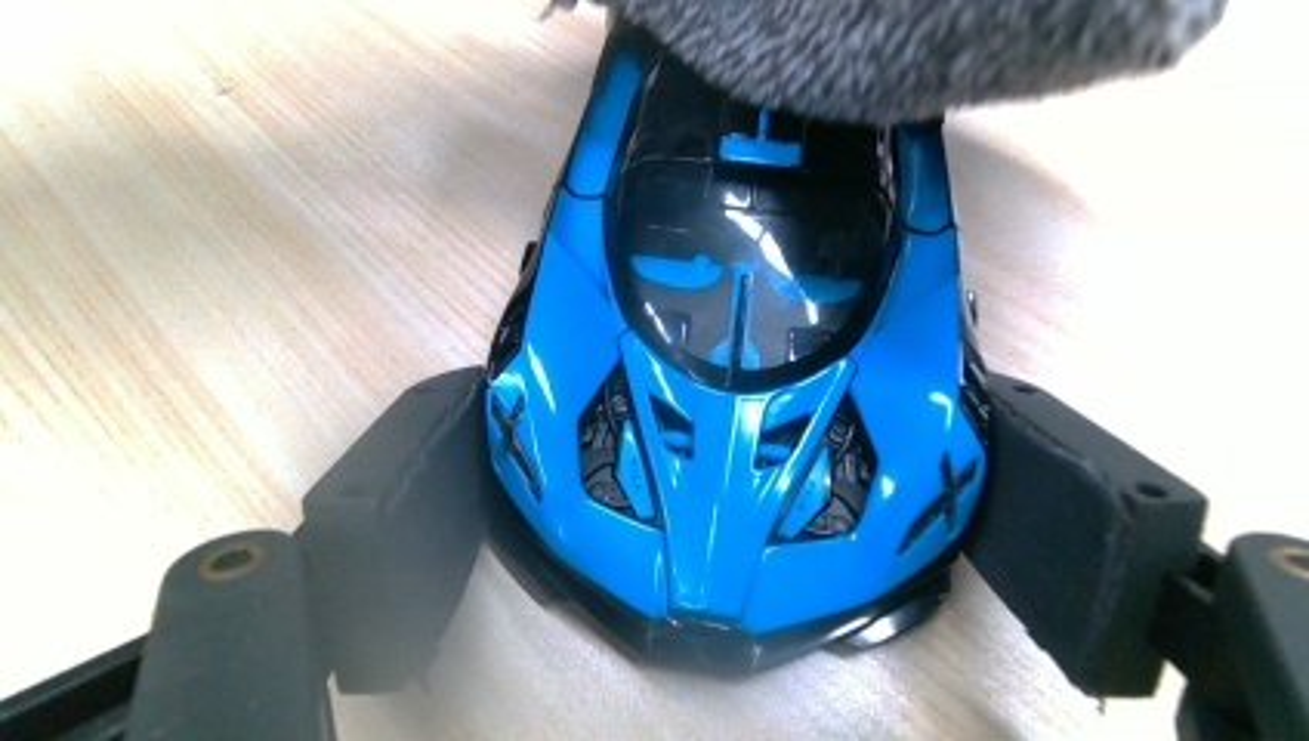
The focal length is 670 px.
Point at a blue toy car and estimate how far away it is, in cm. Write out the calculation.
Pixel: (739, 399)
Edges: (510, 300), (982, 447)
Size in pixels = √((982 - 510)² + (447 - 300)²) = 494 px
Real size ≈ 6.0 cm
Depth = focal length · real size / size in pixels = 670 · 6.0 / 494 = 8.1 cm
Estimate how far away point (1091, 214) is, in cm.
13.5
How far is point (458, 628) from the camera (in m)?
0.096
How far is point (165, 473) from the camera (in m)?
0.109
